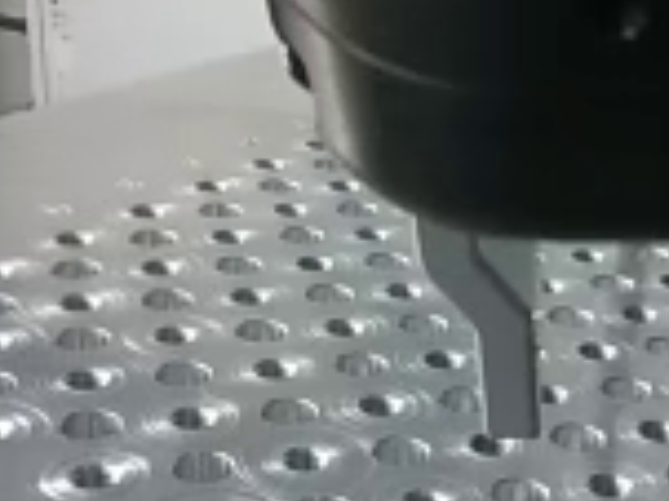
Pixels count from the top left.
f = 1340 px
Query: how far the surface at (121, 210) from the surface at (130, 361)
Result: around 67mm
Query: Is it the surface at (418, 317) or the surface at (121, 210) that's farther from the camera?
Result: the surface at (121, 210)
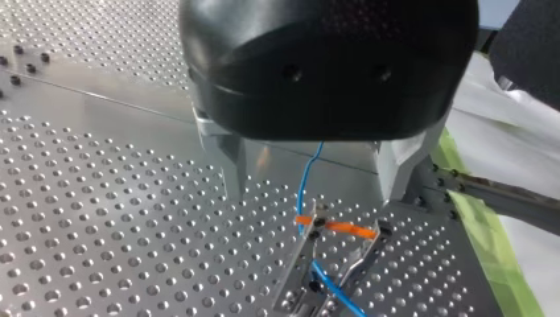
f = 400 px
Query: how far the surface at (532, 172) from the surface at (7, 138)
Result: around 682mm
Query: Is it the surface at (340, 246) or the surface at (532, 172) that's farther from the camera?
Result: the surface at (532, 172)
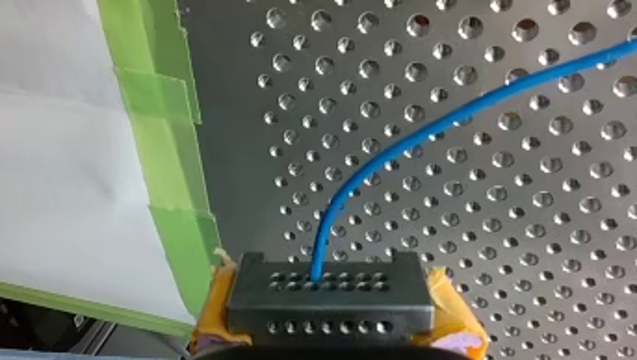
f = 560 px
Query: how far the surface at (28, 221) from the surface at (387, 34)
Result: around 305mm
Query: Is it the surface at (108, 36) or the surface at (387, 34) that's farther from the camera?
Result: the surface at (108, 36)
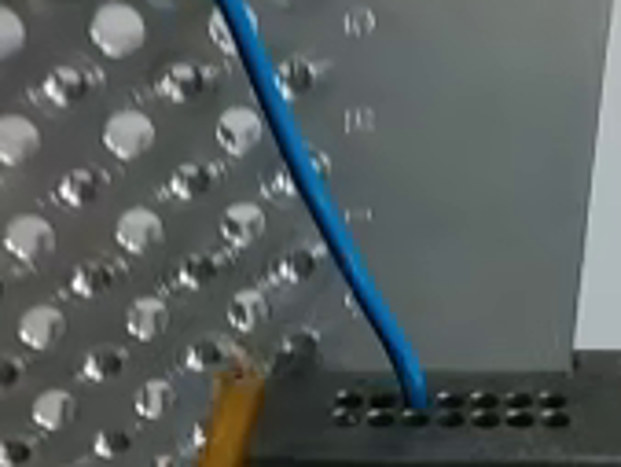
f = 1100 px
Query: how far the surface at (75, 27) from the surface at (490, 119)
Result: around 80mm
